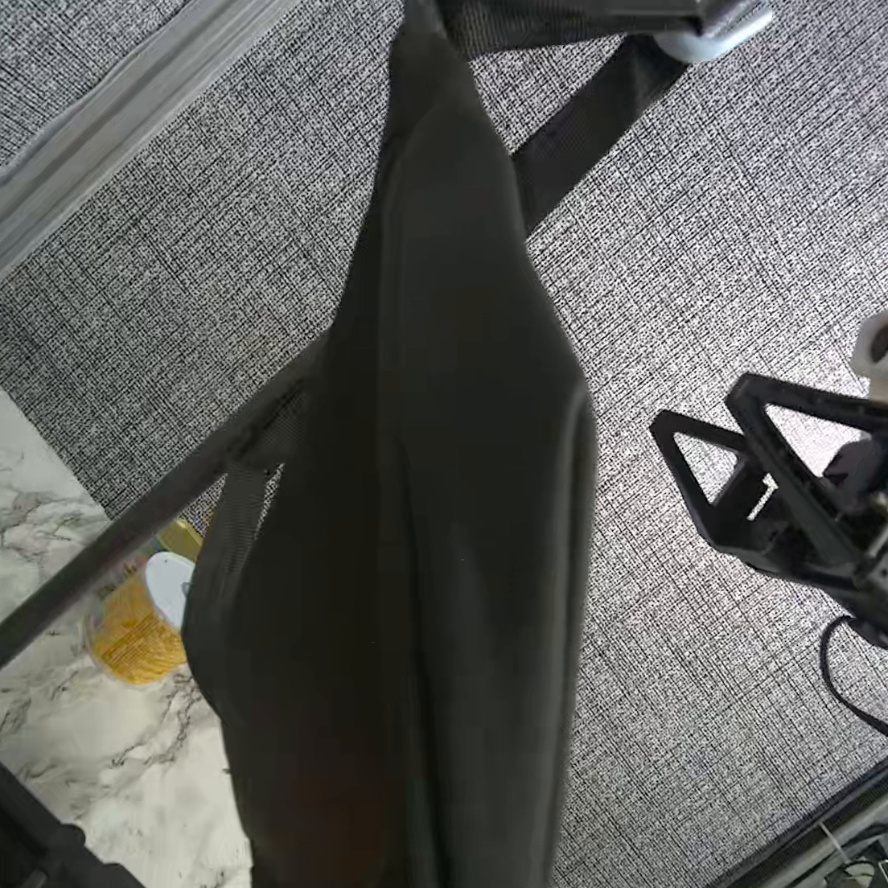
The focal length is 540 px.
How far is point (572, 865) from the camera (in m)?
0.627
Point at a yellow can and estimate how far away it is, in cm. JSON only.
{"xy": [133, 642], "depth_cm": 37.8}
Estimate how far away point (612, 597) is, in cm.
58.2
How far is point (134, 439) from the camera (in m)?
0.536
